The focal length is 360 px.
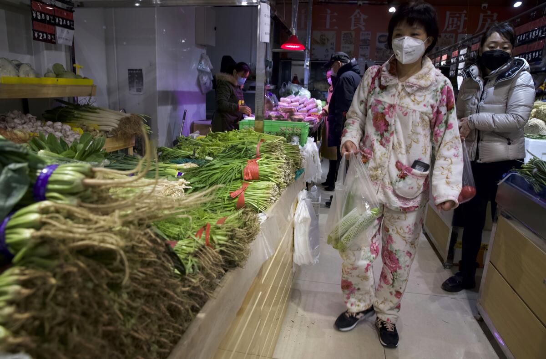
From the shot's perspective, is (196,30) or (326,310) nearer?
(326,310)

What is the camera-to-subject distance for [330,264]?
329cm

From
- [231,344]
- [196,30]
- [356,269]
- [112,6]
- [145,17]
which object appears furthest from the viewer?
[196,30]

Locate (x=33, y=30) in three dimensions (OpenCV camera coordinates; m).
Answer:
(-1.96, -1.22, 2.95)

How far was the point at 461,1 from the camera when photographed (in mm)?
8531

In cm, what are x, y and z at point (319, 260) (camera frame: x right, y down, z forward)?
(43, 75, 335)

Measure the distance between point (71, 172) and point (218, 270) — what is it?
1.84 ft

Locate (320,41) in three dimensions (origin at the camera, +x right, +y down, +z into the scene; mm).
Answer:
(1212, -3553, 9273)

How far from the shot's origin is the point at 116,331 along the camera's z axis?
0.64 m

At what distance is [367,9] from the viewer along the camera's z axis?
29.6 ft

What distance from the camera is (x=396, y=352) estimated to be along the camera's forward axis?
2225 millimetres

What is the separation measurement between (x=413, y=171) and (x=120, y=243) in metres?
1.73

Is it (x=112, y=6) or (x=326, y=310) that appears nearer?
(x=326, y=310)

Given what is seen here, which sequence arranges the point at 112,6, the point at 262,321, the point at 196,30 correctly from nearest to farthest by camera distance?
1. the point at 262,321
2. the point at 112,6
3. the point at 196,30

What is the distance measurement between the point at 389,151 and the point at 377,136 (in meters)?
0.12

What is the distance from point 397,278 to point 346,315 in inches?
18.9

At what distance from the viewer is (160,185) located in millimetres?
1590

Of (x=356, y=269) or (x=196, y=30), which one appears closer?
(x=356, y=269)

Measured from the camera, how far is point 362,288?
7.71 ft

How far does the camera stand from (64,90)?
3.06m

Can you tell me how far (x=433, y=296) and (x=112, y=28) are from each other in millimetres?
4768

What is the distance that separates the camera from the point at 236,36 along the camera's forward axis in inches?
300

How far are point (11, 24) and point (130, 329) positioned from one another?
11.6 ft
